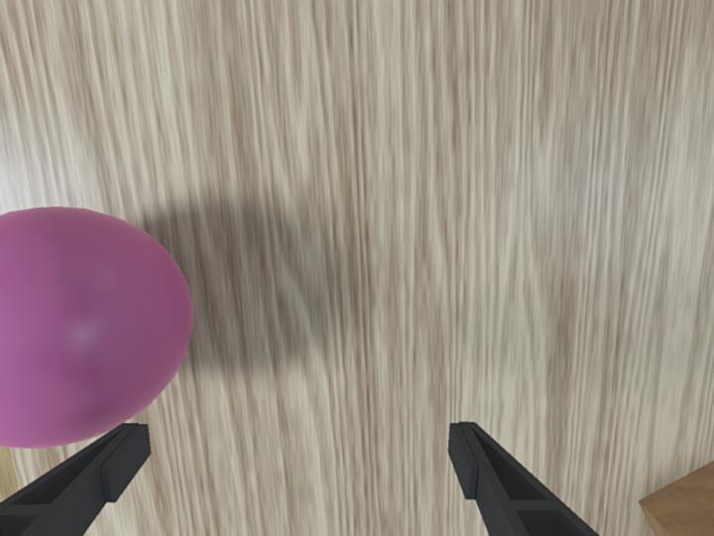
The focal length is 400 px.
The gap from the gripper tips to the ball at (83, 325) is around 5.5 cm.
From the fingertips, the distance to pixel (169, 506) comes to 11.9 cm.
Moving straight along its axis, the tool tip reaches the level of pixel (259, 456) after 6.6 cm.
